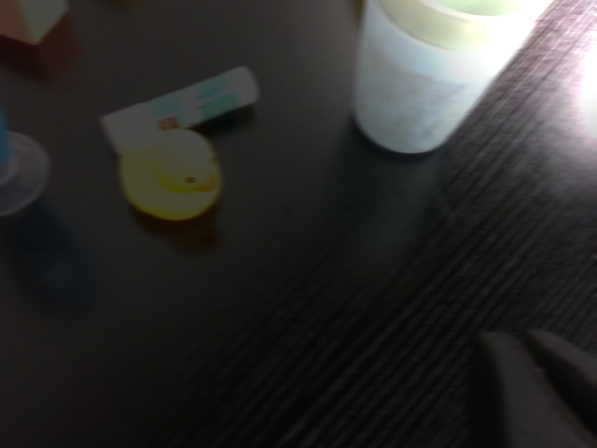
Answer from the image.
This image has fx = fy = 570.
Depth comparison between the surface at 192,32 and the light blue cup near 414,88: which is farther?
The surface at 192,32.
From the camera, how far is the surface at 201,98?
Approx. 30.0 centimeters.
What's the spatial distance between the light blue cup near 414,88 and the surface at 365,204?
Approx. 6.6 centimeters.
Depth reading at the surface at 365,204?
Approx. 30.0 centimeters.
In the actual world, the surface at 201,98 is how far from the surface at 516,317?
Approx. 19.3 centimeters.
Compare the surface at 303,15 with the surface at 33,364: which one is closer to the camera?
The surface at 33,364.
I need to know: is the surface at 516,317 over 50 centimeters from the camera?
No.
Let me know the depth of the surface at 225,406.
Approx. 23.7 centimeters.
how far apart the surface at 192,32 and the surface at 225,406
Approx. 23.4 centimeters.
